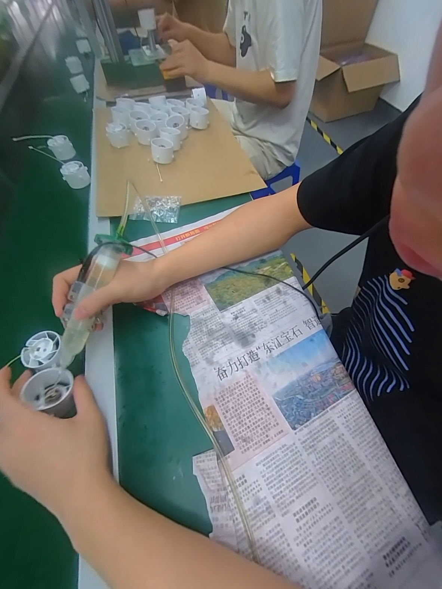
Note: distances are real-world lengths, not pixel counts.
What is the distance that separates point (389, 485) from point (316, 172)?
407 mm

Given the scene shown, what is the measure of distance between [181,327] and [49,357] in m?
0.17

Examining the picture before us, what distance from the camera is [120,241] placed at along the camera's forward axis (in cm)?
28.1

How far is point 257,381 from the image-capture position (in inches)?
12.08

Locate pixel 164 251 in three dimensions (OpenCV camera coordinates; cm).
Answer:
(-10.3, -7.8, 42.5)

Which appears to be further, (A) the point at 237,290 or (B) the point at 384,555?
(A) the point at 237,290

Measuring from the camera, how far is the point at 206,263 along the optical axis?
36.4 cm

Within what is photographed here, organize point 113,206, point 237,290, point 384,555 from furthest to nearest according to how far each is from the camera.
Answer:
point 113,206, point 237,290, point 384,555

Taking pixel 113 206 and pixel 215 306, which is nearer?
pixel 215 306

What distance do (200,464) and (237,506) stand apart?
54 mm

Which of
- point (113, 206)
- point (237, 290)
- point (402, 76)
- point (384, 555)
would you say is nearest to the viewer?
point (384, 555)

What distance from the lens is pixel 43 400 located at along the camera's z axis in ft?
0.93

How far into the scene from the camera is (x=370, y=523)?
0.23 meters

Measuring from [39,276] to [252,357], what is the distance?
145.5cm

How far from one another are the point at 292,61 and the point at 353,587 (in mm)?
1081

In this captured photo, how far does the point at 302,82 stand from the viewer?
2.544 feet

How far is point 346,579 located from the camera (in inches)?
8.45

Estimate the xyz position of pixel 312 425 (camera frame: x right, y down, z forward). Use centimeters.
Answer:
(10.9, 15.7, 27.9)

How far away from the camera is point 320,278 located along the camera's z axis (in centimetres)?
119.2

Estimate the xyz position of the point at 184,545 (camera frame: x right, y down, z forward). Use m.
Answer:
(-0.031, 0.216, 0.200)

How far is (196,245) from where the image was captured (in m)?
0.35

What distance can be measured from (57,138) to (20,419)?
657 mm

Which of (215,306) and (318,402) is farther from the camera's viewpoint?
(215,306)
